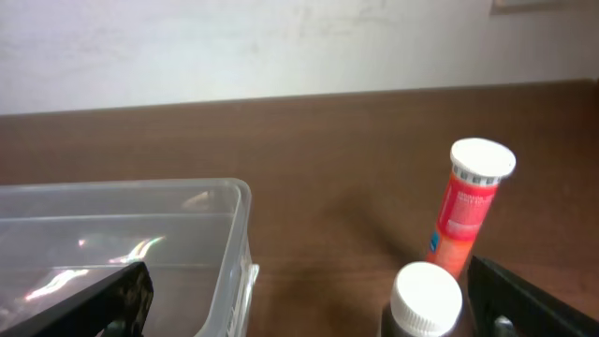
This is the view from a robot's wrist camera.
[request] In the tool frame, what's the up-or-down component of the offset to the white cap near (x=481, y=155) from the tool axis in centimetres?
[reply] 0.5 up
[request] How far forward until the jaws are level with the white cap near (x=481, y=155) in centimetres? Leave out the unit.
[reply] 8.9
[request] Is the container near (x=80, y=228) rightward of where the gripper currently is?
[reply] no
[request] Looking down from my wrist, is the white cap near (x=481, y=155) off to my left?
[reply] no
[request] How far ahead of the fingertips is the container near (x=80, y=228), measured along the gripper's pointing direction in centimetres? Leave out the unit.
[reply] 13.8
